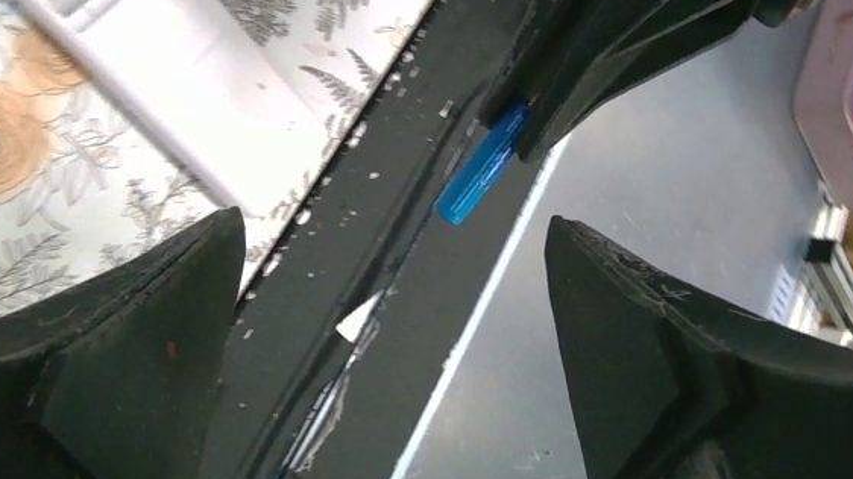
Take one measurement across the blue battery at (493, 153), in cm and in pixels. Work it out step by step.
Real size ≈ 4.1 cm
Edges: (443, 218), (527, 110)
Size in the image = √((527 − 443)² + (218 − 110)²) = 137 px
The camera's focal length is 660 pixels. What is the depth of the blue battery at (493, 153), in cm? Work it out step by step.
Depth = focal length × real size ÷ size in the image = 660 × 4.1 ÷ 137 = 19.8 cm
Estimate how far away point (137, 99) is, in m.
0.236
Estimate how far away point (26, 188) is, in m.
0.227
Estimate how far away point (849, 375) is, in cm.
6.0
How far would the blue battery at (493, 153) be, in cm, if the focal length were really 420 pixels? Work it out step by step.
Depth = focal length × real size ÷ size in the image = 420 × 4.1 ÷ 137 = 12.6 cm
